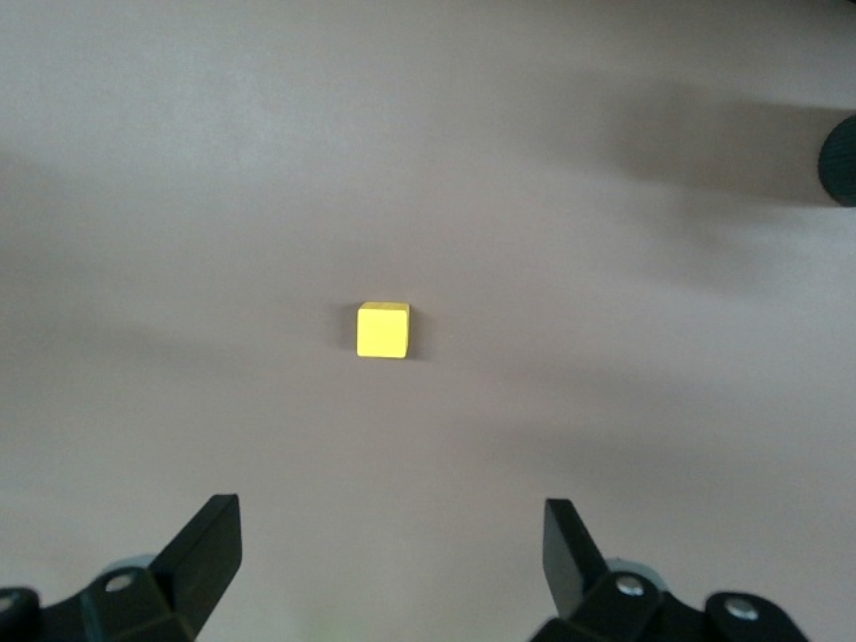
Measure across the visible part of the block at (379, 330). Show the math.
Real size ≈ 5.7 cm
Opposite edges: (355, 330), (411, 330)
Apparent size = 411 - 355 = 56 px
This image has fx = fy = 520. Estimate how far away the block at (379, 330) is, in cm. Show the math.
Depth = focal length · real size / apparent size = 520 · 5.7 / 56 = 52.9 cm
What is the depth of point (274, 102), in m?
0.529
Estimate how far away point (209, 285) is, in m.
0.568
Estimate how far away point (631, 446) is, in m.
0.593
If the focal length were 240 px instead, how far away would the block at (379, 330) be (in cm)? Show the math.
Depth = focal length · real size / apparent size = 240 · 5.7 / 56 = 24.4 cm
